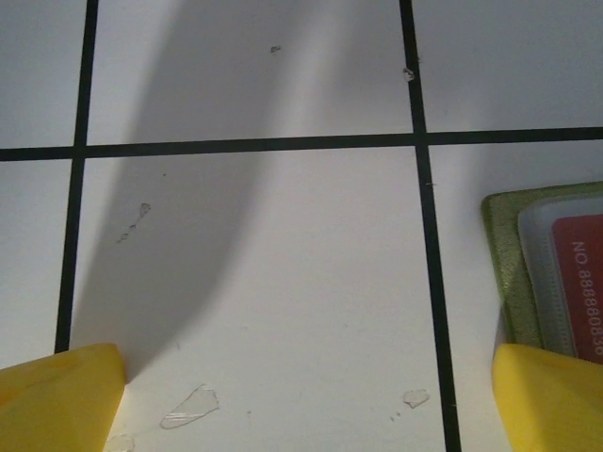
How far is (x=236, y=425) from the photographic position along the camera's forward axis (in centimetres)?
9.3

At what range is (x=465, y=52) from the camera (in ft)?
0.37

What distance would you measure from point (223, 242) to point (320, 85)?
5.5cm

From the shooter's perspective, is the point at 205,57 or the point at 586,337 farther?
the point at 205,57

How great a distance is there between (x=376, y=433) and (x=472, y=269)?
4.9cm

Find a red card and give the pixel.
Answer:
[578, 283]

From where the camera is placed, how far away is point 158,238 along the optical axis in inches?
4.05

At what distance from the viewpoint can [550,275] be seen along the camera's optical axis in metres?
0.09

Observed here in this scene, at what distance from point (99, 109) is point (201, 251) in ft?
0.18

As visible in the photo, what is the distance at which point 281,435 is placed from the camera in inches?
3.65

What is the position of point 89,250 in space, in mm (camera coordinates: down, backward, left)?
(6, -102, 58)

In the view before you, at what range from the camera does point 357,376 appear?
9.5 centimetres

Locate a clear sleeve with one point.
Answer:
[536,246]

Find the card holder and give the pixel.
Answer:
(499,264)

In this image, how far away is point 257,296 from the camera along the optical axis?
9.9 centimetres

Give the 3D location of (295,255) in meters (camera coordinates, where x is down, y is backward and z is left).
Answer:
(0.007, -0.101, 0.001)

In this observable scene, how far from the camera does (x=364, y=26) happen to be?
11.5cm

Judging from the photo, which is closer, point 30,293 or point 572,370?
point 572,370

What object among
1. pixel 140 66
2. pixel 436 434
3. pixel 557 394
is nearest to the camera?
pixel 557 394

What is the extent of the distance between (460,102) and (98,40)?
0.11 metres
